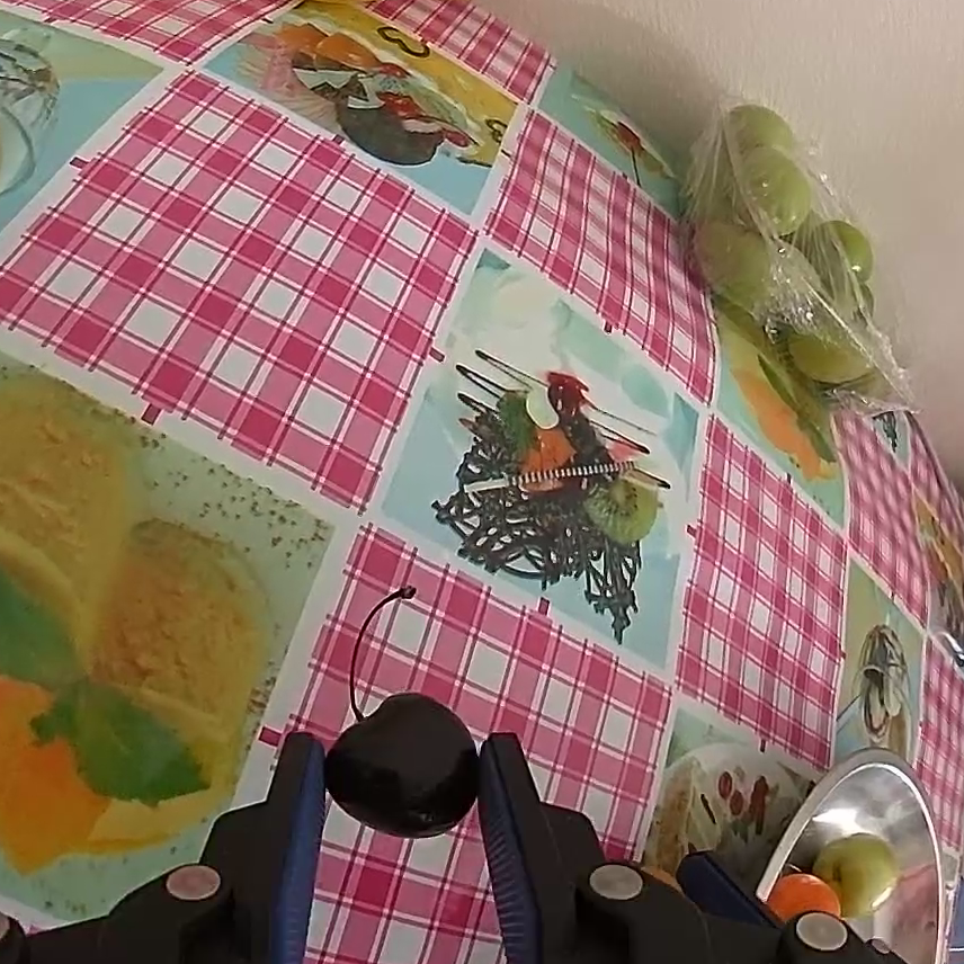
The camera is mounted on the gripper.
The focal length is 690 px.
the dark cherry @ (400, 770) measured width (inches)	1.0
the dark cherry @ (400, 770) range from camera (inches)	4.6
the steel bowl @ (869, 791) z-depth (inches)	9.8
